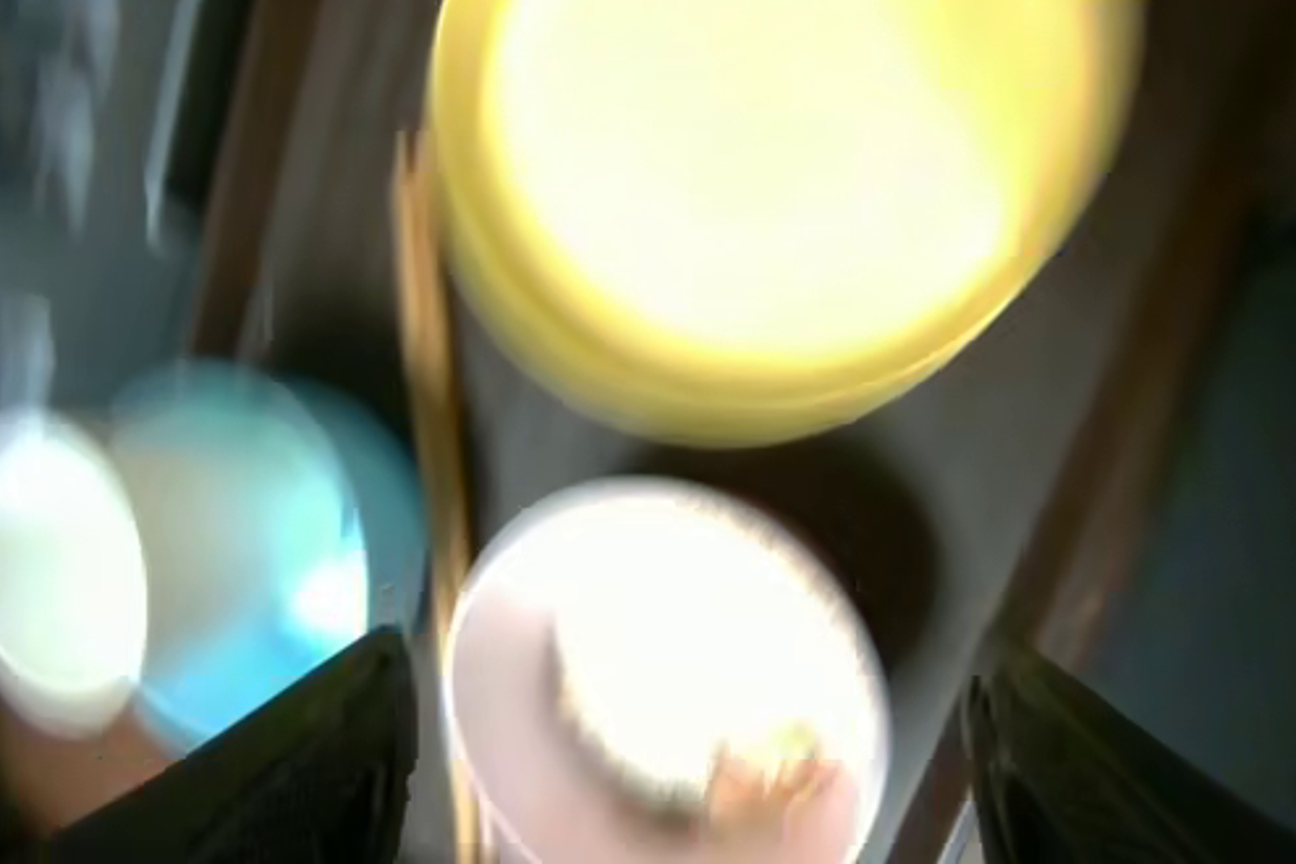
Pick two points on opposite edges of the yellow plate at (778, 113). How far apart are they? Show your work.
Actual size ≈ 18.1 cm
Edge pixels: (441, 183), (1090, 183)
Size in pixels = 1090 - 441 = 649 px
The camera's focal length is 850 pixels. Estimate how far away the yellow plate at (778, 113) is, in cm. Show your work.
Depth = focal length × actual size / size in pixels = 850 × 18.1 / 649 = 23.7 cm
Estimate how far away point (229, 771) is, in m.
0.065
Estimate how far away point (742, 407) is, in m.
0.247
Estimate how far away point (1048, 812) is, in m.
0.073
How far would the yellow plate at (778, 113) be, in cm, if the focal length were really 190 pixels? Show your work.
Depth = focal length × actual size / size in pixels = 190 × 18.1 / 649 = 5.3 cm
